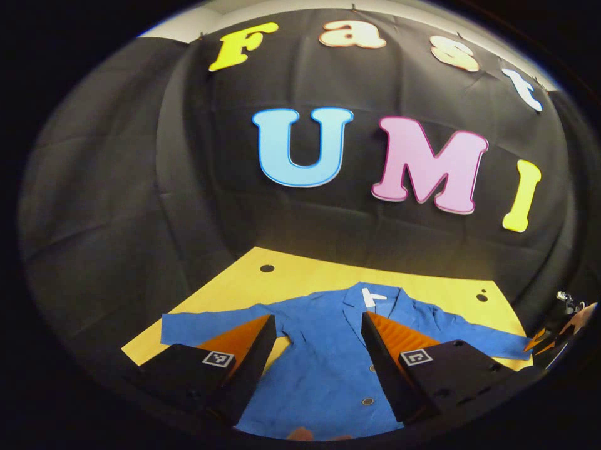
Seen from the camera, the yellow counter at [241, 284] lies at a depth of 62.7 centimetres.
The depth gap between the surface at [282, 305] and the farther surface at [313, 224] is 21.4 centimetres.
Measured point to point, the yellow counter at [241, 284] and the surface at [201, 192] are 49.6 centimetres apart.
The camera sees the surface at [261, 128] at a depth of 62.2 centimetres.
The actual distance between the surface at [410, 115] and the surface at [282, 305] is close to 75.2 centimetres.
